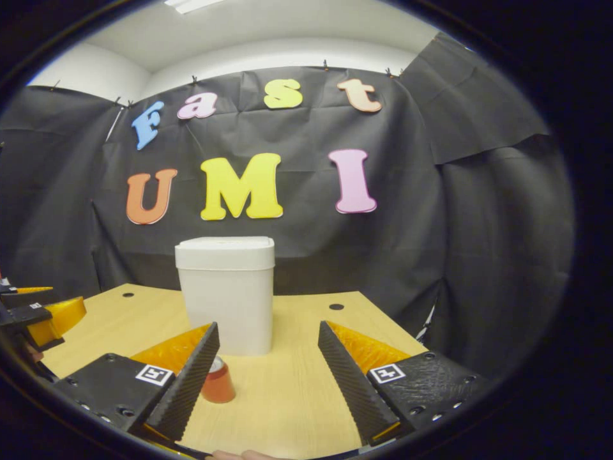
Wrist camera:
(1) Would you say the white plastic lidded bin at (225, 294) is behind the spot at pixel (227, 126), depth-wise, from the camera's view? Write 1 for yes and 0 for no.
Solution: 0
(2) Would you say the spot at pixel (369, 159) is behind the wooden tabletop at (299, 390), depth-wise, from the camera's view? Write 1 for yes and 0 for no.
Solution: 1
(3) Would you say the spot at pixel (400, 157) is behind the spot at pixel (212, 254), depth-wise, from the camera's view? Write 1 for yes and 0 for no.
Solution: 1
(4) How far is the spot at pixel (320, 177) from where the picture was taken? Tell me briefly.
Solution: Its depth is about 80.3 centimeters.
